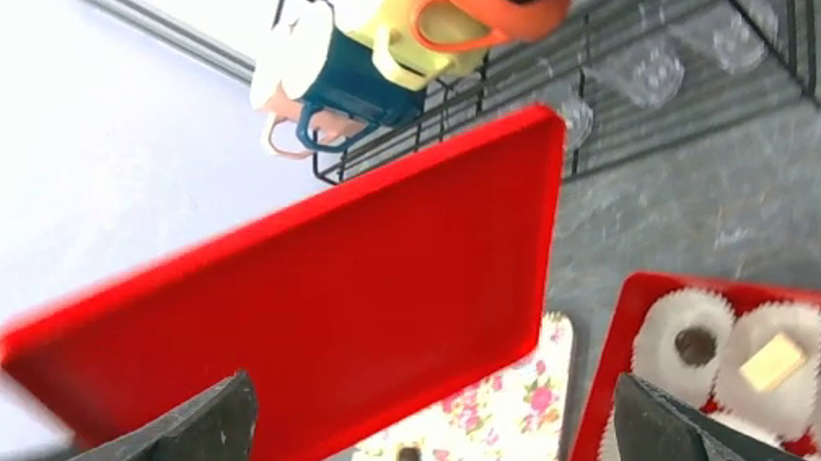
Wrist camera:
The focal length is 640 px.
Question: Please tell me the depth of the red lid at <370, 298> as seen from the camera. Reply in plain English.
Answer: The photo places the red lid at <370, 298> at a depth of 30.4 cm.

Question: can u tell if the red lid at <370, 298> is left or right of gripper
Reply in plain English.
Answer: Aligning the TCP with the red lid at <370, 298> requires a shift to the left.

